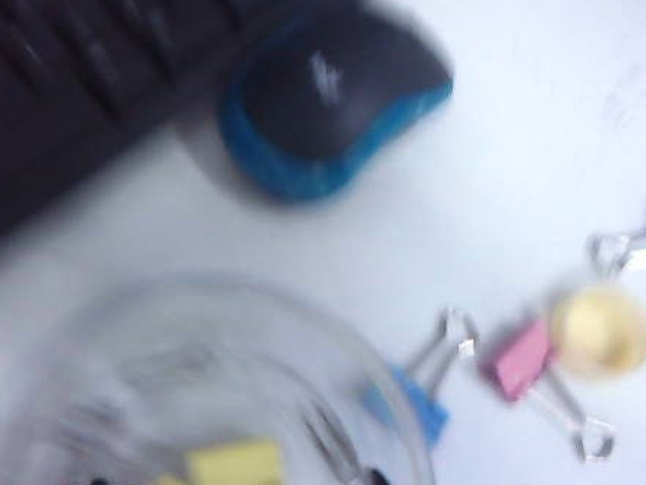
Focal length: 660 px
What's the camera's distance to the surface at (303,356), in cm? Round it.
=> 22 centimetres
distance from camera to the surface at (561,331), in cm? Round it.
=> 23 centimetres
Work out how far the surface at (197,31) is from the camera's viewpoint. Measure in cm. Round it.
=> 23 centimetres
Depth reading at the surface at (150,452), in cm? Round it.
=> 20 centimetres
